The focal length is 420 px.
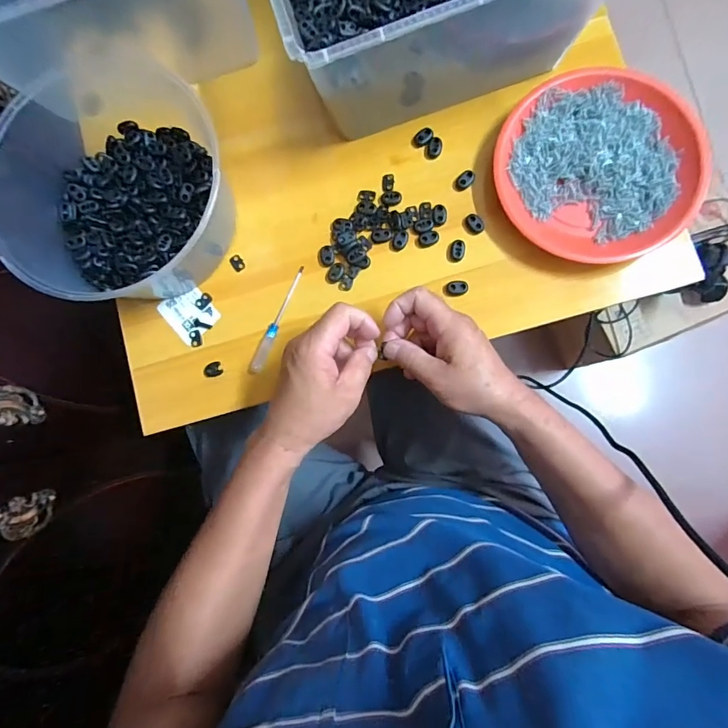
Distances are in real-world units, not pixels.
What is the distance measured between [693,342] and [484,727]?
1.065m

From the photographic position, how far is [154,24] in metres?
0.500

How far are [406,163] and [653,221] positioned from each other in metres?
0.256

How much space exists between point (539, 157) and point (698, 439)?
0.901 m

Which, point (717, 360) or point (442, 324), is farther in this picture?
point (717, 360)

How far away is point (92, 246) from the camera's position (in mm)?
455

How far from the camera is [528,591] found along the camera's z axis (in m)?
0.246

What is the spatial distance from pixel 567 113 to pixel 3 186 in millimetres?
568

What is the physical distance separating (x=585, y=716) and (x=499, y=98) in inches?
20.71

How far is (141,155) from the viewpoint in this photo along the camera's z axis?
1.527 feet

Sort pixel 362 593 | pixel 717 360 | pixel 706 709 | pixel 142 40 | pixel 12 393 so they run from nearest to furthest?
pixel 706 709, pixel 362 593, pixel 12 393, pixel 142 40, pixel 717 360

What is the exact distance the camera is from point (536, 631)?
0.221 metres

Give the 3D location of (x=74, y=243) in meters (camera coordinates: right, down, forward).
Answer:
(-0.317, -0.132, 0.463)

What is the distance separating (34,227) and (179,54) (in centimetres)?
27.7

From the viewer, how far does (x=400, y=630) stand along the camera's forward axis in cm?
26.4

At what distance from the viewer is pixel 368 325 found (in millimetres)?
372

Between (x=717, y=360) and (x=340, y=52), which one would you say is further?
(x=717, y=360)

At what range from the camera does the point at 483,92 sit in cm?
46.0

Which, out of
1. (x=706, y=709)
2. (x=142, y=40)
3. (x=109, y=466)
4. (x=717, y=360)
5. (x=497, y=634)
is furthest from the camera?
(x=717, y=360)

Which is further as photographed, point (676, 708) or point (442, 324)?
point (442, 324)

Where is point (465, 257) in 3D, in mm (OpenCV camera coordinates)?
(106, -112, 443)

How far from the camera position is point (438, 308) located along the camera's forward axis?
36.3cm

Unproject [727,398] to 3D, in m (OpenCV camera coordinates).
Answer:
(0.805, 0.077, 0.935)
